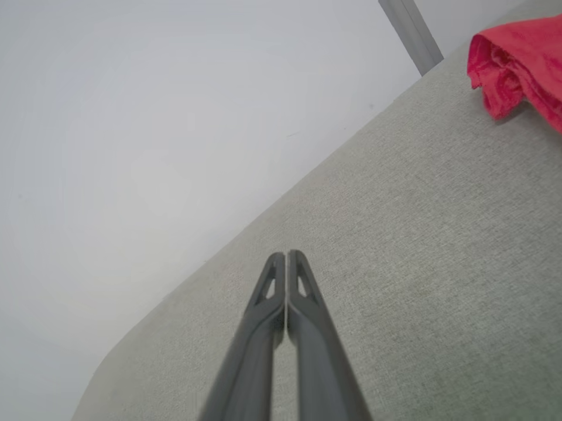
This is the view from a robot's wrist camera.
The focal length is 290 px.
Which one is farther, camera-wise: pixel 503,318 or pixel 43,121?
Pixel 43,121

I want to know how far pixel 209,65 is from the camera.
50 centimeters

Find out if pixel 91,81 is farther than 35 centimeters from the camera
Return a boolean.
True

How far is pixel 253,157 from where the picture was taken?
58 centimeters

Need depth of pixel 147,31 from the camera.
46 centimeters

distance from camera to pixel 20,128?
49 centimeters

